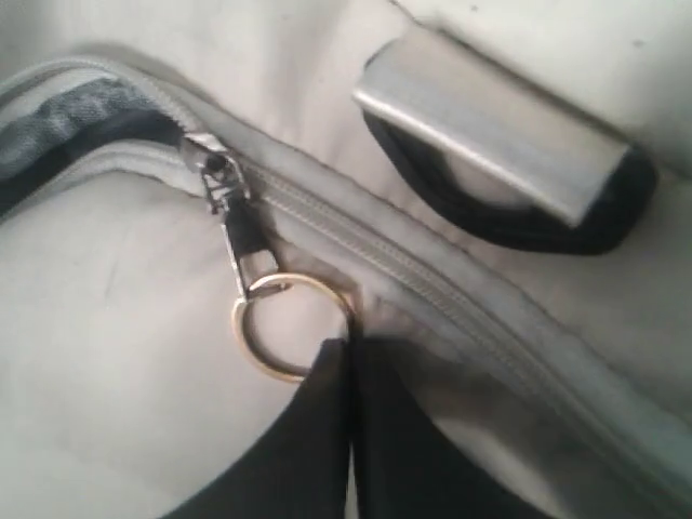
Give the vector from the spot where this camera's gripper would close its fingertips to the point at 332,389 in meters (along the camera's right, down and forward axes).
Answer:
(-0.004, -0.005, -0.028)

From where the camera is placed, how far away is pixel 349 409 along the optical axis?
95 mm

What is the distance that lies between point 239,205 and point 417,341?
52 mm

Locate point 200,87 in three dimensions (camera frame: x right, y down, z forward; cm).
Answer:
(-3.5, -3.7, 13.2)

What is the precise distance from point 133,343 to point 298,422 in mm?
74

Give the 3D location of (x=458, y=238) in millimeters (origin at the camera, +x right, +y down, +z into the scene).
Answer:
(25, 1, 116)

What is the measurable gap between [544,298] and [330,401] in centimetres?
5.1

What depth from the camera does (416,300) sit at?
117 mm

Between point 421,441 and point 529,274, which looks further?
point 529,274

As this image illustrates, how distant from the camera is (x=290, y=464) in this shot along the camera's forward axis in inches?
2.80

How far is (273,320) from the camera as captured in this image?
0.437ft

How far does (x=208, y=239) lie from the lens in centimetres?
13.9

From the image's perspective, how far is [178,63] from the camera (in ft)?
0.434

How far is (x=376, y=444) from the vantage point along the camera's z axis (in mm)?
76

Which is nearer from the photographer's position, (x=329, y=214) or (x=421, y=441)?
(x=421, y=441)

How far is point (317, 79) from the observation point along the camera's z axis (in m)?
0.123

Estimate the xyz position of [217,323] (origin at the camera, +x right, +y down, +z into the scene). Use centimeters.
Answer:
(-3.3, 2.3, 13.7)

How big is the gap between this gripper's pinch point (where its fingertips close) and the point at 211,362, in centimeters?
4.0

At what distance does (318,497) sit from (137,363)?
92mm

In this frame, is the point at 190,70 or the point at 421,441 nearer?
the point at 421,441

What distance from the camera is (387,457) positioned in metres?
0.072

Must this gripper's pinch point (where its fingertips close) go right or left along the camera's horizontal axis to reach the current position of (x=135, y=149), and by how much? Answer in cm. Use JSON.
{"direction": "left", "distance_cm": 5.6}
